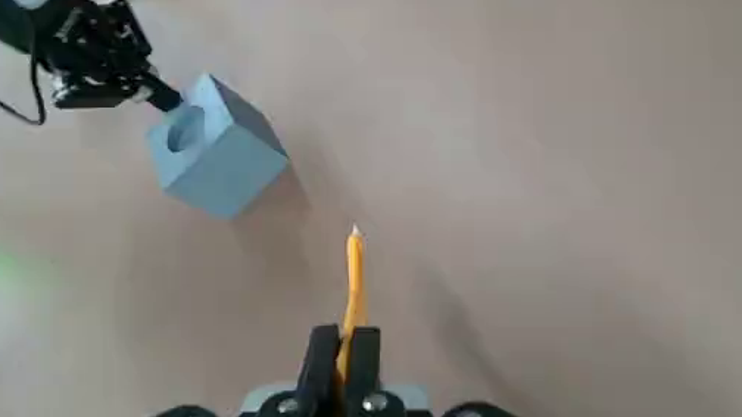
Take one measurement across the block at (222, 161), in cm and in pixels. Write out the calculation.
Real size ≈ 11.5 cm
Edge pixels: (169, 112), (258, 194)
Size in the image = √((258 - 169)² + (194 - 112)²) = 121 px
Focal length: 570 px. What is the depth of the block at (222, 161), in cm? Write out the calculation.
Depth = focal length × real size / size in the image = 570 × 11.5 / 121 = 54.2 cm
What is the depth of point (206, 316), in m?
0.511
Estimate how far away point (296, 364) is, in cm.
43.4
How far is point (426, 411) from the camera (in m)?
0.117
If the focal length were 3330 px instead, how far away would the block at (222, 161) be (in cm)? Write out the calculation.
Depth = focal length × real size / size in the image = 3330 × 11.5 / 121 = 316.5 cm
